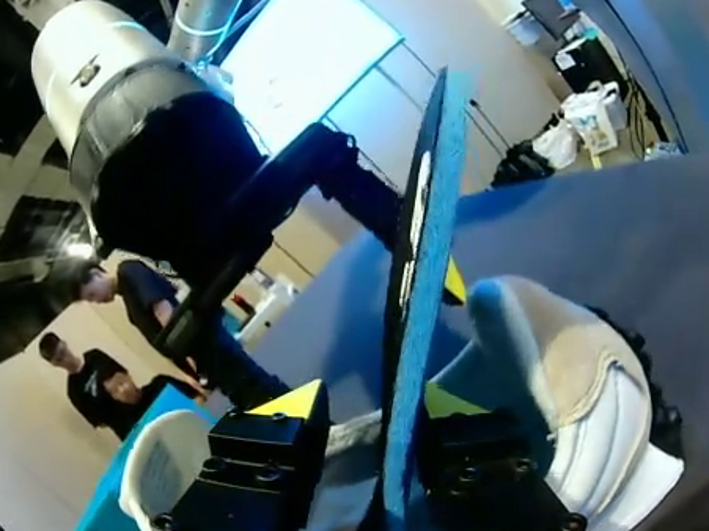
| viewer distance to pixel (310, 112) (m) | 1.5 |
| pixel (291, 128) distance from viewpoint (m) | 1.6 |
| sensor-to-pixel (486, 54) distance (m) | 2.0 |
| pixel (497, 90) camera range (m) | 2.1 |
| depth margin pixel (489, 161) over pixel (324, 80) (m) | 0.8 |
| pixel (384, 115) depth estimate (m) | 2.0 |
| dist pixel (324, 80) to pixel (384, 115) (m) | 0.7 |
